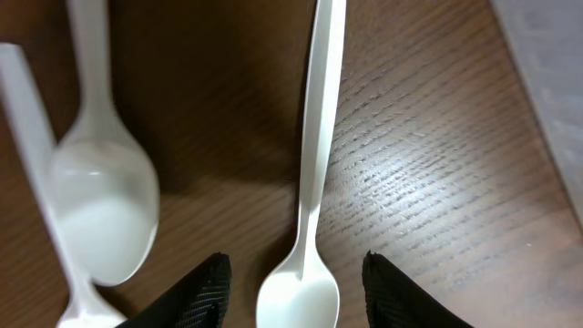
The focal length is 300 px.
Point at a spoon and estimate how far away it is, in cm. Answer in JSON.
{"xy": [298, 301], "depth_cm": 13.7}
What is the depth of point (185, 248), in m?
0.128
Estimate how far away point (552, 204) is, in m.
0.128
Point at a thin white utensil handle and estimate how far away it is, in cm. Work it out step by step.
Position in the image: (324, 67)
Edges: (303, 124), (333, 127)
Apparent size = √((333 − 303)² + (127 − 124)²) = 30 px
True size ≈ 1.1 cm
Distance from the camera = focal length × true size / apparent size = 300 × 1.1 / 30 = 11.0 cm
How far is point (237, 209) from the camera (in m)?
0.122
